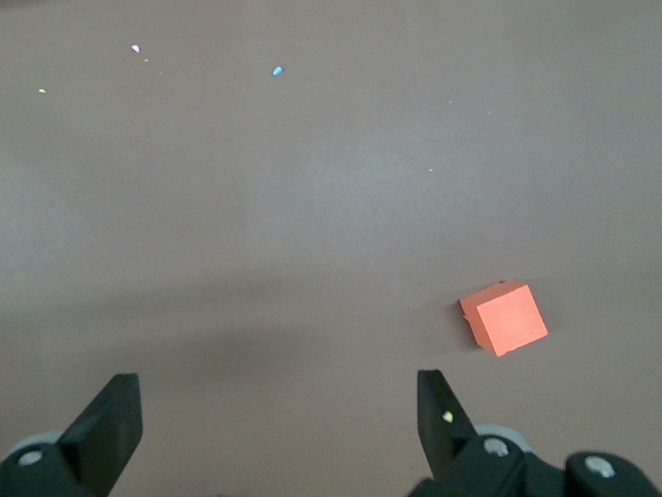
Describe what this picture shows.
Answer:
A small orange block sits on a plain greyish-brown surface with a few tiny coloured specks scattered about, and dark gripper fingers show at the bottom edge.
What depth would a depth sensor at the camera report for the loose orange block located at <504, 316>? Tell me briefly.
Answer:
The camera is 50.6cm from the loose orange block located at <504, 316>.
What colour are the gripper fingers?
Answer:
The gripper fingers are black.
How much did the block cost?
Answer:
Can't tell from the photo.
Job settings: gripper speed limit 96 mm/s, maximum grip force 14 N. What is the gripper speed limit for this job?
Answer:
96 mm/s.
